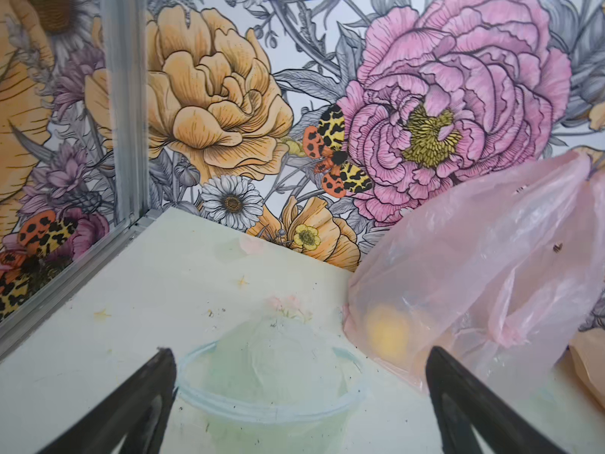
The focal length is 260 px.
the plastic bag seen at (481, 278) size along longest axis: 37 centimeters.
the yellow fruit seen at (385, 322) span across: 6 centimeters.
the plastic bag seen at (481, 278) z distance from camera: 32 centimeters.
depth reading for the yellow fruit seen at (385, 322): 38 centimeters.
